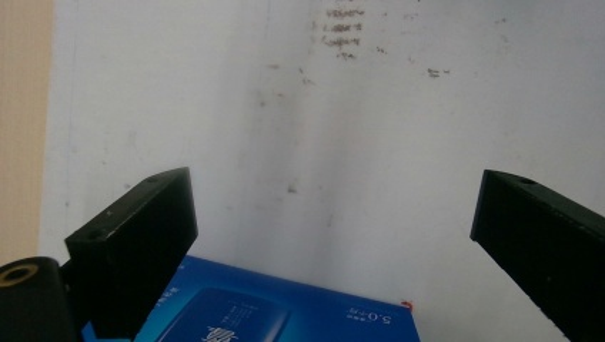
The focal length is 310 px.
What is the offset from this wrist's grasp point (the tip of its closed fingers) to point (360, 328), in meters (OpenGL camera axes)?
(0.030, -0.102, -0.100)

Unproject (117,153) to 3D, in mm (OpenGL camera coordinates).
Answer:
(-170, 17, -283)

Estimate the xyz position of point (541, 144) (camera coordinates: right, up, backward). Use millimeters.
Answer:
(178, 20, -229)

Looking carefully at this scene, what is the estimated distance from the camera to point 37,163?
29.8cm

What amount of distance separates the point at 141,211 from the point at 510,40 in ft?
0.88

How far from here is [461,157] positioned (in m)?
0.24

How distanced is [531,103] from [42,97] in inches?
16.62

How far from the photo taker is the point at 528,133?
230mm

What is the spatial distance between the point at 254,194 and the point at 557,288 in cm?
22.2

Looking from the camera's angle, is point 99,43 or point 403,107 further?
point 99,43

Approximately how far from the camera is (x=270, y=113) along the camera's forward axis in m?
0.26

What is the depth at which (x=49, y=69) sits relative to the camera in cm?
28.7

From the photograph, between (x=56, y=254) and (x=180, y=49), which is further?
(x=56, y=254)

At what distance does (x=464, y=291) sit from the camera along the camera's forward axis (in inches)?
9.71

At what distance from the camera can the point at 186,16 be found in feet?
0.86

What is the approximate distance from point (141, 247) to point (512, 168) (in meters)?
0.26

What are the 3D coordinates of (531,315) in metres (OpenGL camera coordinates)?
(0.179, -0.113, -0.241)

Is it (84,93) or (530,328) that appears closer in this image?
(530,328)

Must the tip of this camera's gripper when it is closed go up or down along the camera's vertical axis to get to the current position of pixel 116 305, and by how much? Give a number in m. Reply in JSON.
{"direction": "down", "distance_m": 0.021}

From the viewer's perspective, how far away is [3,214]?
1.020 ft

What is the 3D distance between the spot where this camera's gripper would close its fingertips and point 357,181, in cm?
14.3

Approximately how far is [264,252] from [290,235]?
0.092ft

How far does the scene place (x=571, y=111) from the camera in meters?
0.22

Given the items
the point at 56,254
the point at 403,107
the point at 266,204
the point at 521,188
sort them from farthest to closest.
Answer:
the point at 56,254, the point at 266,204, the point at 403,107, the point at 521,188

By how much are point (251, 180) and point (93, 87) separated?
0.563ft

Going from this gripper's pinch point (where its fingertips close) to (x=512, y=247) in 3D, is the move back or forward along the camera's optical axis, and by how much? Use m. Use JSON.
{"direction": "back", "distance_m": 0.035}

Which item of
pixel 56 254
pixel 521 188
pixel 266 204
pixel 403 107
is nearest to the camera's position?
pixel 521 188
